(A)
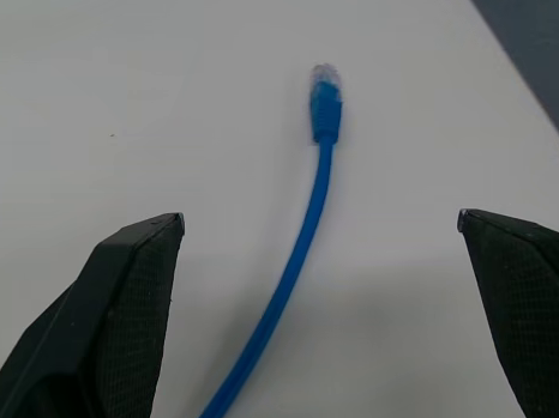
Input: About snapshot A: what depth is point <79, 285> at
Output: ~0.068 m
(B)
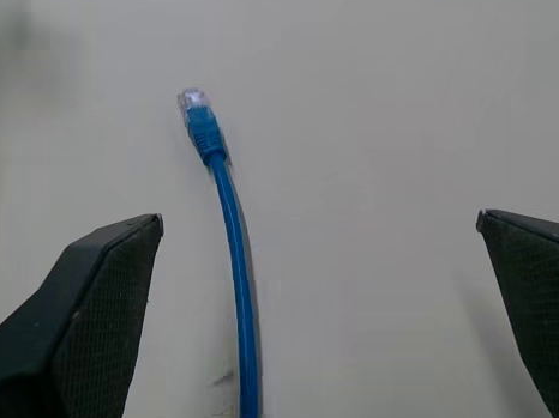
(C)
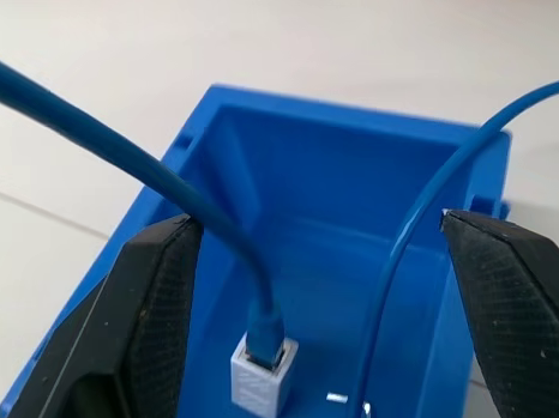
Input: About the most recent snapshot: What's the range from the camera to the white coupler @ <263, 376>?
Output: ~0.169 m
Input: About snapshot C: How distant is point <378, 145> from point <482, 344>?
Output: ~0.100 m
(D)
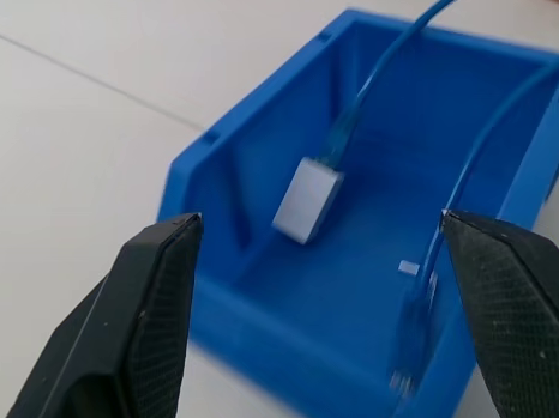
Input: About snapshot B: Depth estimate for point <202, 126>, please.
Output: ~0.185 m
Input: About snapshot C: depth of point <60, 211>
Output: ~0.287 m
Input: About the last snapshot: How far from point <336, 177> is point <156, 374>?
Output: ~0.164 m
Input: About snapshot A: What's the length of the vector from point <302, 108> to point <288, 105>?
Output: ~0.007 m
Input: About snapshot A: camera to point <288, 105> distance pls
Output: ~0.202 m
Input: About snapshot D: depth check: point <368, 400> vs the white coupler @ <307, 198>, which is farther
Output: the white coupler @ <307, 198>
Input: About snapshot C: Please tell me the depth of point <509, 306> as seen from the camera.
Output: ~0.076 m
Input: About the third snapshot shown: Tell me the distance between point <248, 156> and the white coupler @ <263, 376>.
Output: ~0.092 m
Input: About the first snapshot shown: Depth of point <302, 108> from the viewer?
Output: ~0.204 m
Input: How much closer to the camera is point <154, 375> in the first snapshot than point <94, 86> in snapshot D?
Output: 0.288 m
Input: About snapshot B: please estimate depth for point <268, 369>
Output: ~0.144 m
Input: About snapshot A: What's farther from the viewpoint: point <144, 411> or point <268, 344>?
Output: point <268, 344>
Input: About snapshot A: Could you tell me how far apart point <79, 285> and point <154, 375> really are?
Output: ~0.023 m
